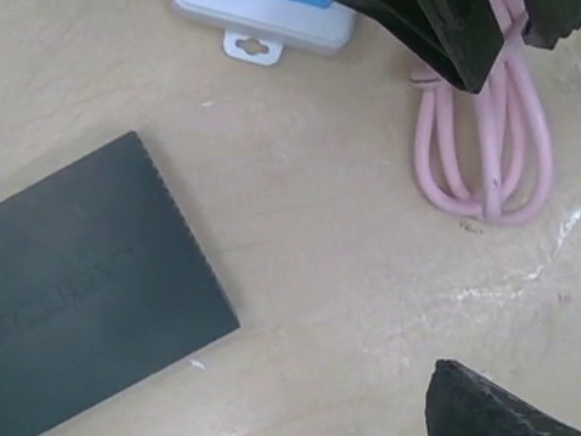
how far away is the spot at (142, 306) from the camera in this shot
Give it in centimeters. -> 32.9 centimeters
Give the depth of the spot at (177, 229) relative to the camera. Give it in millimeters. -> 328 millimeters
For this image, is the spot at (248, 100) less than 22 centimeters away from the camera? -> no
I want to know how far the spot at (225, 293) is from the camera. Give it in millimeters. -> 359 millimeters
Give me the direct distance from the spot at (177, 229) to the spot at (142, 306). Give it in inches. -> 1.5 inches
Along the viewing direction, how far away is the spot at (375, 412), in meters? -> 0.373 meters
